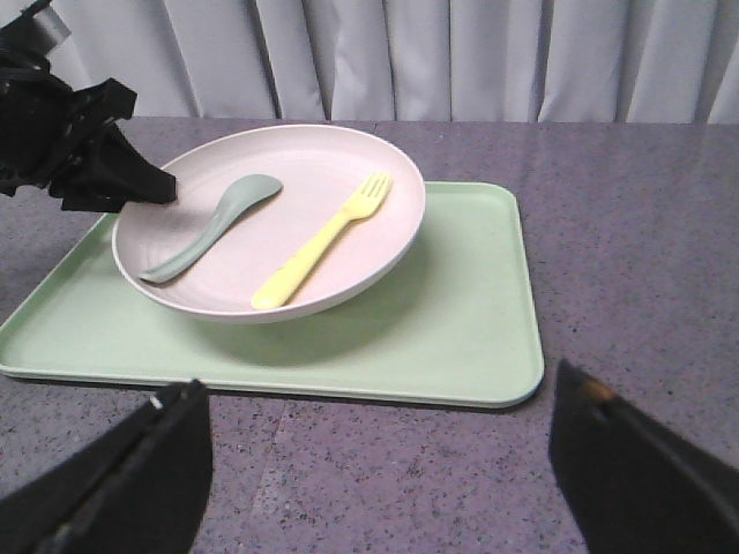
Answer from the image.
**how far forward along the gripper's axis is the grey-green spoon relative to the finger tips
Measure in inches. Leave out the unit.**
14.8

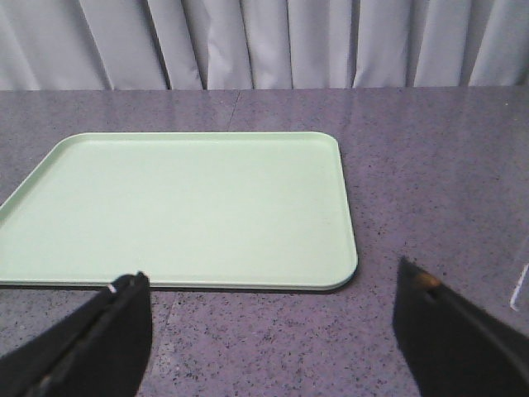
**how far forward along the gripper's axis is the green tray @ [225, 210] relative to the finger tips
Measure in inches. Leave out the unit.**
12.1

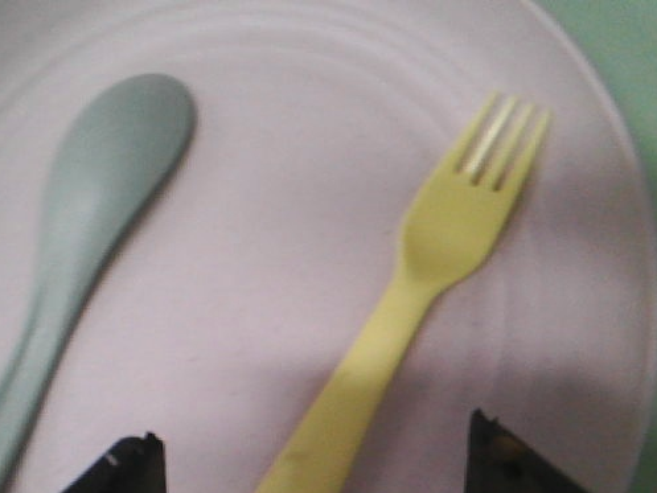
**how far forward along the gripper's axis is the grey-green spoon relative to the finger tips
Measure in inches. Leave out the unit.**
3.9

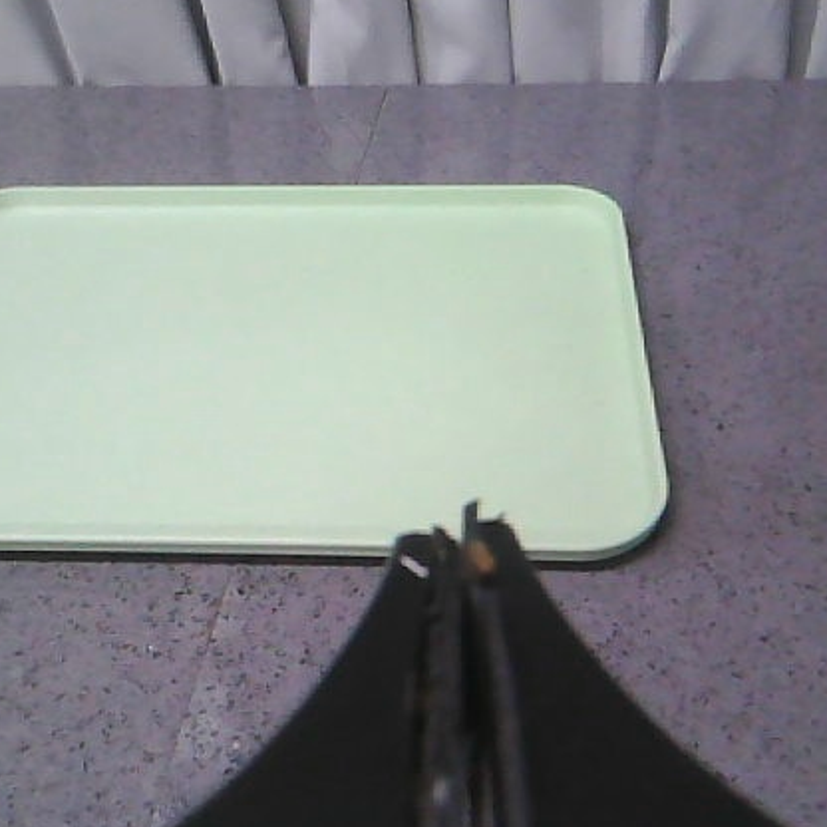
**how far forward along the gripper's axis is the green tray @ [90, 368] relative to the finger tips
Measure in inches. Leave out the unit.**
12.5

